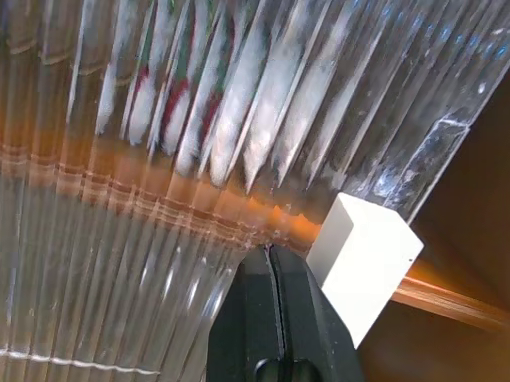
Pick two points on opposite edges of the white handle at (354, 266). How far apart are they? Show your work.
Physical size ≈ 2.4 cm
Edge pixels: (315, 240), (393, 292)
Size in the image = √((393 - 315)² + (292 - 240)²) = 94 px
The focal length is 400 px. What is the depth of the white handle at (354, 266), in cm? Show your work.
Distance from the camera = focal length · physical size / size in the image = 400 · 2.4 / 94 = 10.2 cm
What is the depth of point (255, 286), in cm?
8.3
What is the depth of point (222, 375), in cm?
6.7
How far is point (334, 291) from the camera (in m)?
0.096
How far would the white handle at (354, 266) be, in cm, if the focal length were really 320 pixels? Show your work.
Distance from the camera = focal length · physical size / size in the image = 320 · 2.4 / 94 = 8.2 cm
